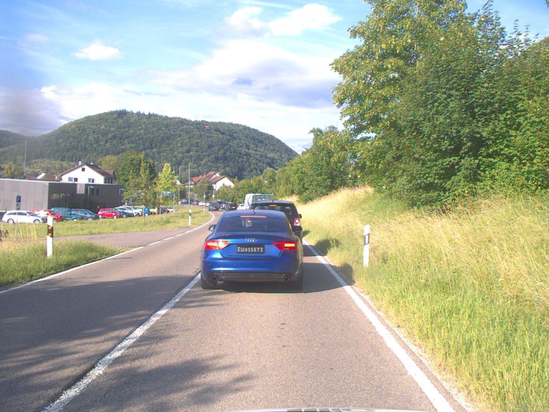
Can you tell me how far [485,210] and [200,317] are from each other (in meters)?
9.44

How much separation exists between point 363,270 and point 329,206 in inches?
1260

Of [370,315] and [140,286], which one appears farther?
[140,286]

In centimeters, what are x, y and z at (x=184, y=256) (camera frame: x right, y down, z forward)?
(-257, 138, 1597)

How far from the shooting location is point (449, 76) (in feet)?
63.6

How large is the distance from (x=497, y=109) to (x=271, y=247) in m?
14.7

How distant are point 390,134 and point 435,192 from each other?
3.35 metres

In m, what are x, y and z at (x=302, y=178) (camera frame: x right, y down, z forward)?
(3.41, -3.21, 67.49)

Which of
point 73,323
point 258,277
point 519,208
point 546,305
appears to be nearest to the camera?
point 546,305

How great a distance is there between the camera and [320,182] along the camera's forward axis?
5985cm

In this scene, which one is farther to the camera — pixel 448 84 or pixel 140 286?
pixel 448 84

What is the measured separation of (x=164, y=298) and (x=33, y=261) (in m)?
4.46

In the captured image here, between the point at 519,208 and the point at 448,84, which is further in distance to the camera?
the point at 448,84

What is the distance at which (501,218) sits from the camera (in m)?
13.2

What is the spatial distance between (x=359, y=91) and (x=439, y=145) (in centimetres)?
778

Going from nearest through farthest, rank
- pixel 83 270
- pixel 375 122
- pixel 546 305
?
pixel 546 305 < pixel 83 270 < pixel 375 122

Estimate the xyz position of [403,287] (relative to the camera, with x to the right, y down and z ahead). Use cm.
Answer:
(214, 129, 912)

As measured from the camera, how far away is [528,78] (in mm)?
18635

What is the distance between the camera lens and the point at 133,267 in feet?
43.1

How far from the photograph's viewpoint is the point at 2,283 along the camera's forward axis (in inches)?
395

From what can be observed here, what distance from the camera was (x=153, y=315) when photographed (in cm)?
774

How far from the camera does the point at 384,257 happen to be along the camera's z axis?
13686 mm

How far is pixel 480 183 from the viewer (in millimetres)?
18710
